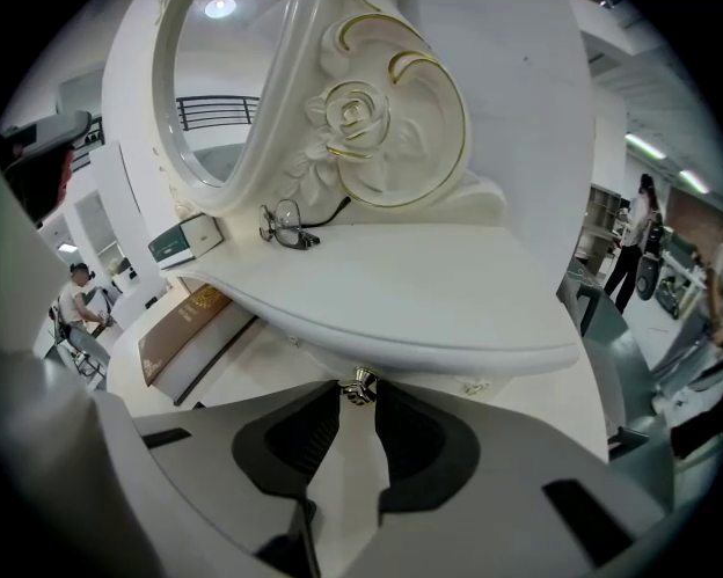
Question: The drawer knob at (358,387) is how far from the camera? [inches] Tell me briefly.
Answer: The camera is 3.8 inches from the drawer knob at (358,387).

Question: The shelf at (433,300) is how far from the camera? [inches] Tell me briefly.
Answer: The camera is 3.4 inches from the shelf at (433,300).

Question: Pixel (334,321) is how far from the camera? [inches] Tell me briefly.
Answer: The camera is 3.5 inches from pixel (334,321).

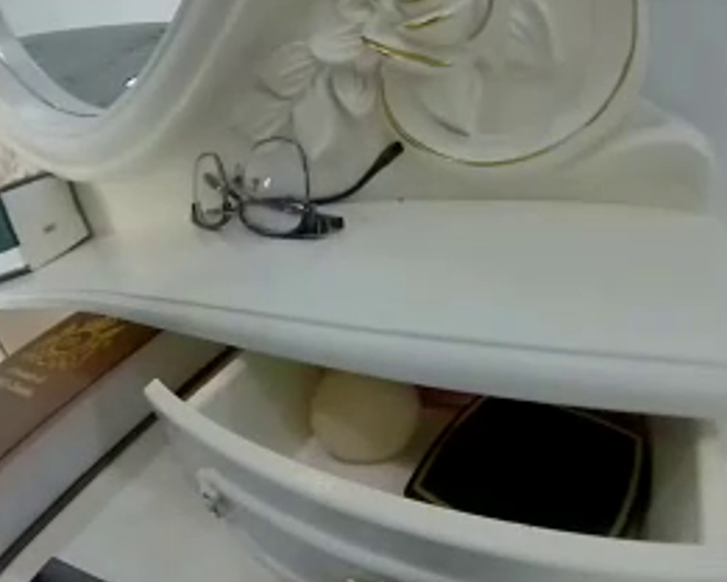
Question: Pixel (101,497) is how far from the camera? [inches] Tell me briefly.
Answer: The camera is 7.6 inches from pixel (101,497).

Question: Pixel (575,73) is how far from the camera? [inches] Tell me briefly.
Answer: The camera is 6.8 inches from pixel (575,73).

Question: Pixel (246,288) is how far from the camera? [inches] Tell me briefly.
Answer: The camera is 6.2 inches from pixel (246,288).

